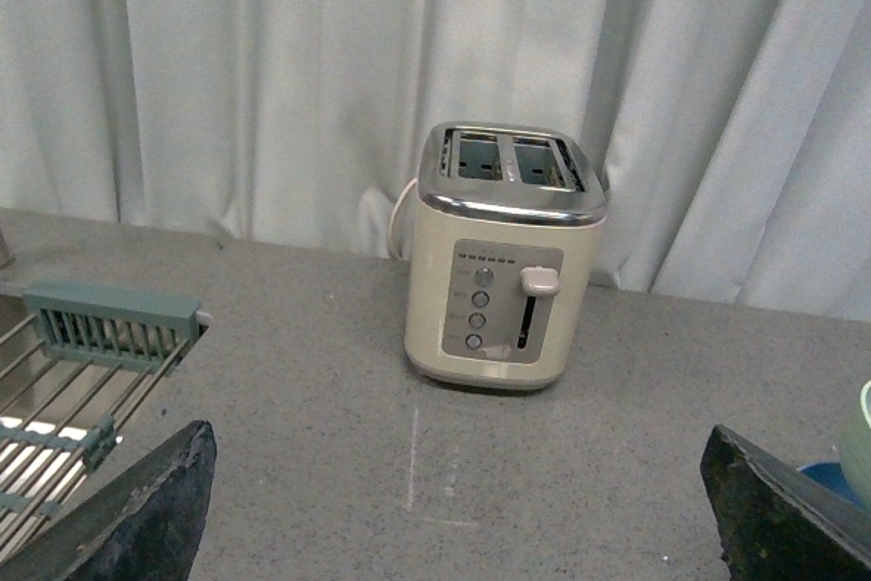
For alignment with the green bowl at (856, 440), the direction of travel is right.
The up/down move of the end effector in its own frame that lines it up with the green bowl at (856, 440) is 0.156 metres down.
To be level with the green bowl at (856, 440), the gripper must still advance 0.184 metres.
